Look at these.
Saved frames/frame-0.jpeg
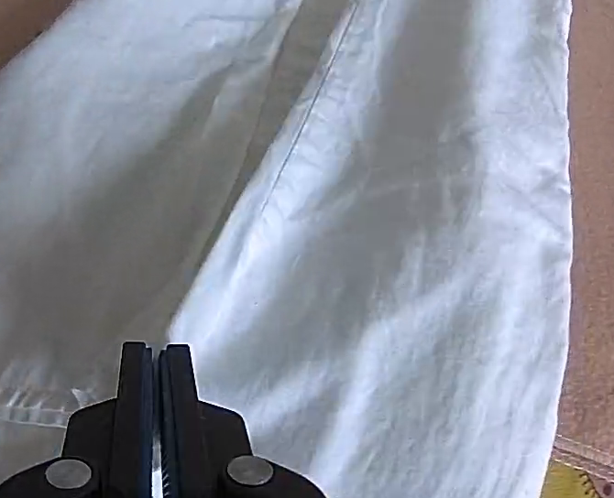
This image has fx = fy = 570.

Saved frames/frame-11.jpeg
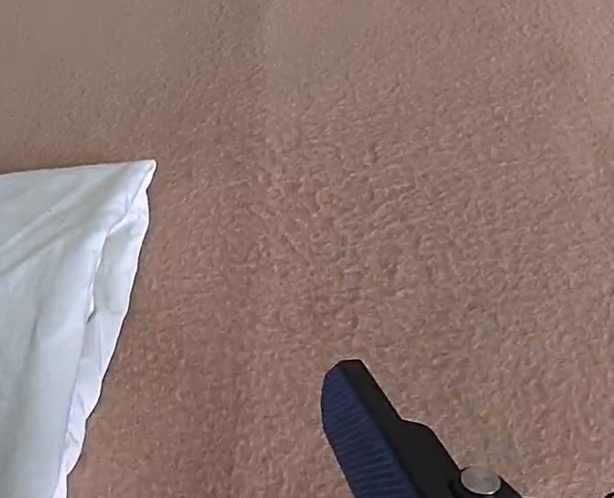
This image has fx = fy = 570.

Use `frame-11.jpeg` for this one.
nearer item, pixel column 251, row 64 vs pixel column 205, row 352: pixel column 205, row 352
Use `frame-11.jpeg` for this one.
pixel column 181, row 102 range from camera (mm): 212
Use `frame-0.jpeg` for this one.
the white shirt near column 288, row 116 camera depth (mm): 189
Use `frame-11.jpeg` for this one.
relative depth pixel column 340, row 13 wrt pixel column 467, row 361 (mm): 63
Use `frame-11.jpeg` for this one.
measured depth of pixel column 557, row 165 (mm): 173
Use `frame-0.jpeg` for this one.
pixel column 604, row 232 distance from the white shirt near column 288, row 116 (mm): 138
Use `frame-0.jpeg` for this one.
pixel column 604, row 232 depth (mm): 210
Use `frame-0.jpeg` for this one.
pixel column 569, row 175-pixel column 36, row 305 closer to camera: pixel column 36, row 305
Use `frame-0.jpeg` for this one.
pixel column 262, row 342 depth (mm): 146
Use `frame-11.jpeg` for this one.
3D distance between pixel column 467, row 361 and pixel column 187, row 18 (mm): 184
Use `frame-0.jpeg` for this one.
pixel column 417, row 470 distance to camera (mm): 134
